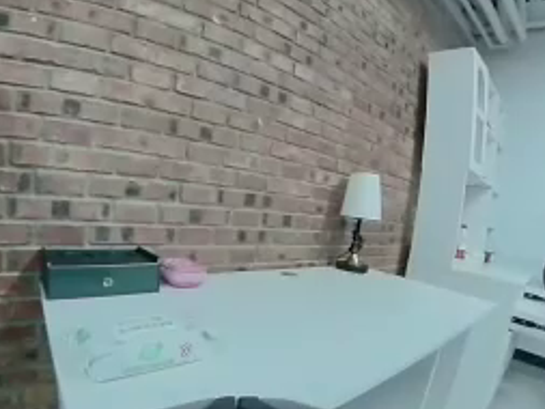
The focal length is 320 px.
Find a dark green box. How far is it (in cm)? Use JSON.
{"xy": [100, 274], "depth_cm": 66.4}
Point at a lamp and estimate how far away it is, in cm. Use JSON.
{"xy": [360, 201], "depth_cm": 126.6}
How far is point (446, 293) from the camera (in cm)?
110.8
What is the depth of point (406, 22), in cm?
157.6
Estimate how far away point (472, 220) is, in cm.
208.3
